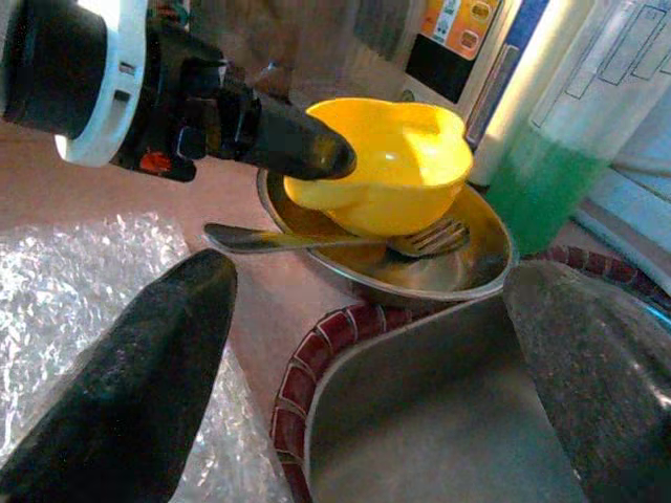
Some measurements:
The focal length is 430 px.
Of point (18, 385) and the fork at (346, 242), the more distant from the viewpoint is the fork at (346, 242).
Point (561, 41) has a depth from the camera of twenty-six centimetres.
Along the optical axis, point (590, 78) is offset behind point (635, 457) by eighteen centimetres.
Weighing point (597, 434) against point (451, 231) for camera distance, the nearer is point (597, 434).
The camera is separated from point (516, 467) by thirty-four centimetres.
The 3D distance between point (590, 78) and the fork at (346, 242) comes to seventeen centimetres.
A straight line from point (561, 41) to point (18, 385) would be thirty-three centimetres long.
